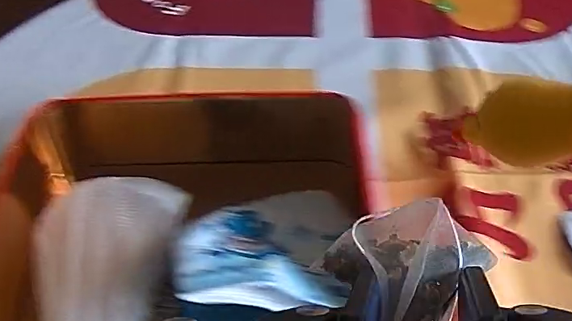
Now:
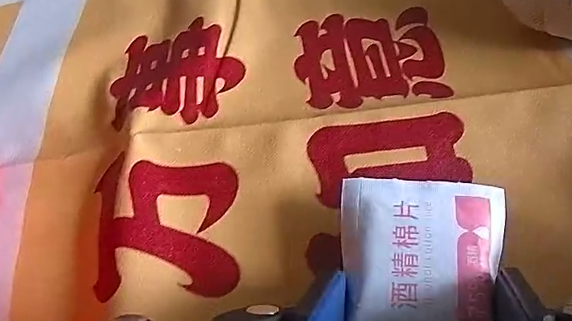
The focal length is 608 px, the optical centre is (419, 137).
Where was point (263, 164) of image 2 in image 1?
[531, 196]
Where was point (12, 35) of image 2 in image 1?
hidden
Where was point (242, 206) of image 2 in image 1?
[525, 216]
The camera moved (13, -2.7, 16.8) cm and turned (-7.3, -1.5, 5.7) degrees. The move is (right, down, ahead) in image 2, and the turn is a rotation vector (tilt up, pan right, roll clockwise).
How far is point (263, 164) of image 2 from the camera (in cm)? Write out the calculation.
Match in image 1: (531, 196)
Lens distortion: small
Without the rotation = (531, 196) rotated by (7.3, 1.5, -5.7) degrees = (549, 106)
Parallax in x = 549 - 263 = 286 px
Pixels from centre = 549 - 419 = 130 px
Depth = (focal length * move right - pixels from centre * move ahead) / parallax = (608 * 13 - 130 * 16.8) / 286 = (7904 - 2184) / 286 = 5720 / 286 = 20.0 cm
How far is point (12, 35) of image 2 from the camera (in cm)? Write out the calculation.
Match in image 1: hidden, so can't triangulate
Estimated depth: about 23.7 cm
